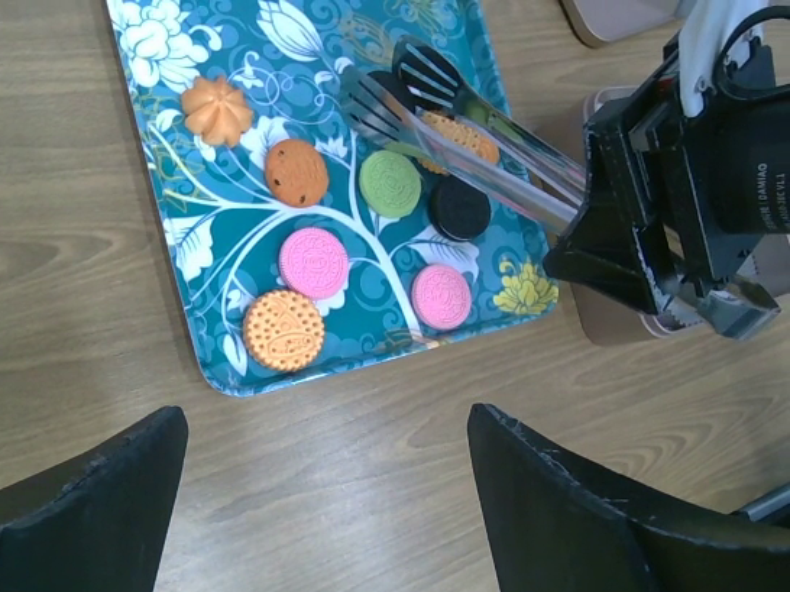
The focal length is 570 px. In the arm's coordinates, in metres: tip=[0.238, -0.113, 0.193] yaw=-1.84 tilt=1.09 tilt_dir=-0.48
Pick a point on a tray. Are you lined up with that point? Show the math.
Tray: pixel (284, 51)
Spot straight below the gripper: (210, 435)
Offset right in the picture ≈ 0.039 m
Offset up in the picture ≈ 0.245 m
Picture right, in the arm's axes = (cos(yaw), sin(yaw)) = (cos(-1.84), sin(-1.84)) = (-0.266, -0.964)
Picture up, in the arm's axes = (-sin(yaw), cos(yaw)) = (0.964, -0.266)
Move = offset right · picture right + offset up · picture up = 0.039 · (-0.266, -0.964) + 0.245 · (0.964, -0.266) = (0.226, -0.103) m
New position = tip + move = (0.238, -0.113) + (0.226, -0.103) = (0.464, -0.216) m
Distance to move = √(0.226² + (-0.103)²) = 0.248 m
Lined up (within 0.02 m)? 0.248 ≥ 0.02, so no
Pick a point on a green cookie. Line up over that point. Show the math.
Green cookie: pixel (389, 180)
Spot straight below the gripper: (210, 435)
Offset right in the picture ≈ 0.111 m
Offset up in the picture ≈ 0.168 m
Picture right, in the arm's axes = (cos(yaw), sin(yaw)) = (cos(-1.84), sin(-1.84)) = (-0.266, -0.964)
Picture up, in the arm's axes = (-sin(yaw), cos(yaw)) = (0.964, -0.266)
Move = offset right · picture right + offset up · picture up = 0.111 · (-0.266, -0.964) + 0.168 · (0.964, -0.266) = (0.132, -0.152) m
New position = tip + move = (0.238, -0.113) + (0.132, -0.152) = (0.370, -0.265) m
Distance to move = √(0.132² + (-0.152)²) = 0.201 m
Lined up to begin with (within 0.02 m)? 0.201 ≥ 0.02, so no
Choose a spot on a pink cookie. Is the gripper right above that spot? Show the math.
Pink cookie: pixel (313, 256)
Spot straight below the gripper: (210, 435)
Offset right in the picture ≈ 0.058 m
Offset up in the picture ≈ 0.108 m
Picture right, in the arm's axes = (cos(yaw), sin(yaw)) = (cos(-1.84), sin(-1.84)) = (-0.266, -0.964)
Picture up, in the arm's axes = (-sin(yaw), cos(yaw)) = (0.964, -0.266)
Move = offset right · picture right + offset up · picture up = 0.058 · (-0.266, -0.964) + 0.108 · (0.964, -0.266) = (0.089, -0.085) m
New position = tip + move = (0.238, -0.113) + (0.089, -0.085) = (0.327, -0.198) m
Distance to move = √(0.089² + (-0.085)²) = 0.123 m
Lined up (within 0.02 m)? 0.123 ≥ 0.02, so no
